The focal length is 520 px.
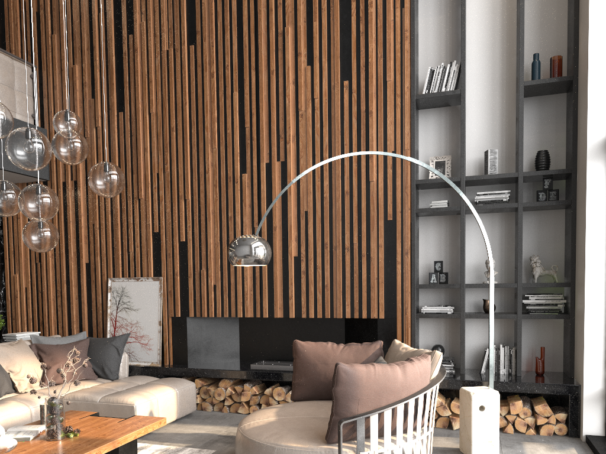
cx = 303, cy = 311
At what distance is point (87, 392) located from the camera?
470 cm

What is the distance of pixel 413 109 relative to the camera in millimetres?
5036

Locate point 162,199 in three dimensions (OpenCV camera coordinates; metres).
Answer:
(-1.57, -1.25, 5.77)

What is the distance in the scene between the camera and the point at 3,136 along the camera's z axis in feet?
9.93

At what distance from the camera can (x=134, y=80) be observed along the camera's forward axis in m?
5.82

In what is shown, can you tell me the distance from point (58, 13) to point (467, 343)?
6012 mm

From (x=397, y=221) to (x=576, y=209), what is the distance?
1572mm

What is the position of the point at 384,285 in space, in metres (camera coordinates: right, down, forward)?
(0.80, -0.25, 5.07)

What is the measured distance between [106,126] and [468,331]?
182 inches

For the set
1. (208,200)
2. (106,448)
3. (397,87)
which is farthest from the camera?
(208,200)

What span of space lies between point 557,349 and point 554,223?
1.22 meters

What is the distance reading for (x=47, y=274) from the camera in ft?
20.8

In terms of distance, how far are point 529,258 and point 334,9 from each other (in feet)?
10.1

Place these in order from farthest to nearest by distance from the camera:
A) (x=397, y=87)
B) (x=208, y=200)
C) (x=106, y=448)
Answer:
(x=208, y=200), (x=397, y=87), (x=106, y=448)

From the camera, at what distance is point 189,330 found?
582 centimetres

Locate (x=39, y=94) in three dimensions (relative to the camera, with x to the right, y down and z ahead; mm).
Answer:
(-3169, -2617, 6241)

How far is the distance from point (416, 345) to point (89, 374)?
336 centimetres

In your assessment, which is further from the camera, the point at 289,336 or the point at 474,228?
the point at 289,336

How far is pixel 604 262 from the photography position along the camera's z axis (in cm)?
422

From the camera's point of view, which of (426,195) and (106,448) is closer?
(106,448)

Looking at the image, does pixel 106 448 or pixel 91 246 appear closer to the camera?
pixel 106 448

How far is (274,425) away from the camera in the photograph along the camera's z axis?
3.48m

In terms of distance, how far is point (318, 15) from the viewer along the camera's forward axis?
513 cm
